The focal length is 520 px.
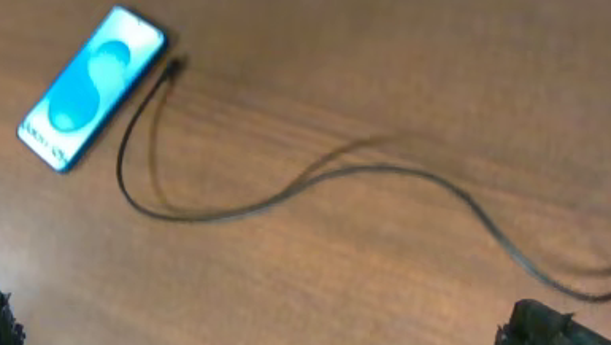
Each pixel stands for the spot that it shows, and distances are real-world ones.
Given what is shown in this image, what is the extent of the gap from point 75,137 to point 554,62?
0.402 meters

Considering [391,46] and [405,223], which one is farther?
[391,46]

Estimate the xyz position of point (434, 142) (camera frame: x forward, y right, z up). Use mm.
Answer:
(401, 97, 24)

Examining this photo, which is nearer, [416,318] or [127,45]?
[416,318]

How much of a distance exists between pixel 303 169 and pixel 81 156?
0.204 m

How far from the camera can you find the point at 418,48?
1.392 feet

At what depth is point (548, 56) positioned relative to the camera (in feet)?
1.327

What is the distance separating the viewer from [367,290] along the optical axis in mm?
381

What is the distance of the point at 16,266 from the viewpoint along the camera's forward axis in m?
0.432

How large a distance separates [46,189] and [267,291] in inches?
8.76

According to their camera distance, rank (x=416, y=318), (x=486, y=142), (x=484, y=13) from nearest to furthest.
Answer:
(x=416, y=318) → (x=486, y=142) → (x=484, y=13)

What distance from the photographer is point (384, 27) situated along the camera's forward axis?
0.434 metres

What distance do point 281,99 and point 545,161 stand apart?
205 mm

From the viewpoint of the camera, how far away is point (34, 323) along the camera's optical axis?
41.6 centimetres

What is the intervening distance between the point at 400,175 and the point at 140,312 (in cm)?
22.8

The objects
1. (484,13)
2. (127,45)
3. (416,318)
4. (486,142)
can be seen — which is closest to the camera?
(416,318)

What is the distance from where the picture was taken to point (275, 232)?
403mm

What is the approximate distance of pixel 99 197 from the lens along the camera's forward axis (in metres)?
0.436

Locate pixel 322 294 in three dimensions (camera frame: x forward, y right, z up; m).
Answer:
(0.385, 0.012, -0.088)

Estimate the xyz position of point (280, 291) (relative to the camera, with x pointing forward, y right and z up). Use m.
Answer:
(0.390, -0.020, -0.088)

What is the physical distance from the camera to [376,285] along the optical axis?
38.0 cm

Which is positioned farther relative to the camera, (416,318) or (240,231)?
(240,231)

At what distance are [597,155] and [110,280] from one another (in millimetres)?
380
